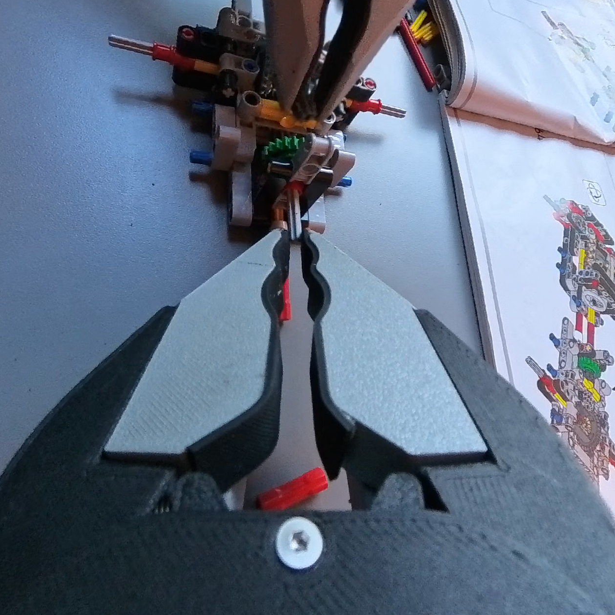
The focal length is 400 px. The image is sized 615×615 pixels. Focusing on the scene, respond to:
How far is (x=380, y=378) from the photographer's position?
3.14 inches

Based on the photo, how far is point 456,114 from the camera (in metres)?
0.217

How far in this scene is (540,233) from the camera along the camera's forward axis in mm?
216

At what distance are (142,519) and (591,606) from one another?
0.054 m

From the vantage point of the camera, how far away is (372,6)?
0.400 ft

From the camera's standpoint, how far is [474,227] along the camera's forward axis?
0.200 meters

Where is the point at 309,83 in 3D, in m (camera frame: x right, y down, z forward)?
(0.001, -0.088, 0.146)

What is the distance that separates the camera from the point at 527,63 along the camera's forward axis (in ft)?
0.775

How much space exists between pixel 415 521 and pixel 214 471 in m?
0.033

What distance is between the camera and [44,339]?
0.128 m

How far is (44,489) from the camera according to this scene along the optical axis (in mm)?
61

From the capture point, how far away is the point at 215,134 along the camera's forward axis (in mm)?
146

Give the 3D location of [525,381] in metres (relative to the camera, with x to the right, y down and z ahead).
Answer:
(0.101, 0.032, 0.189)

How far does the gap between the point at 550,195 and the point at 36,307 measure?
0.259 meters

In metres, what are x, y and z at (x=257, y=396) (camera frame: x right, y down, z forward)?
(-0.009, 0.016, 0.075)
